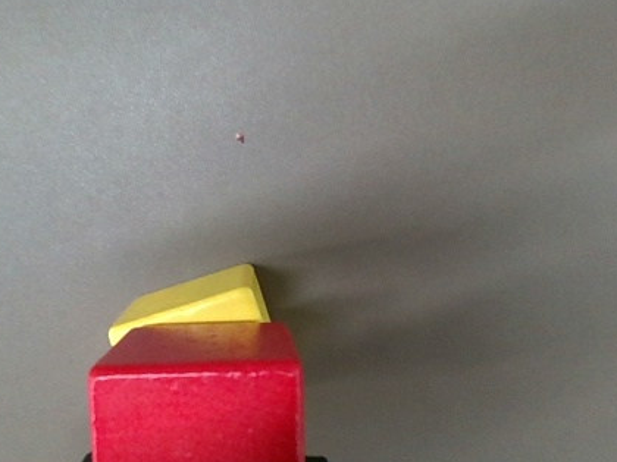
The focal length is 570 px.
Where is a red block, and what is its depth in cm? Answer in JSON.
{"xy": [196, 404], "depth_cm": 13.0}
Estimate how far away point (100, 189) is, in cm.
22.5
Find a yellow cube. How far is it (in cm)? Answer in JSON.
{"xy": [225, 297], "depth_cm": 18.9}
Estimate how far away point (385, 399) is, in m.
0.24
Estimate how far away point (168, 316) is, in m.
0.19
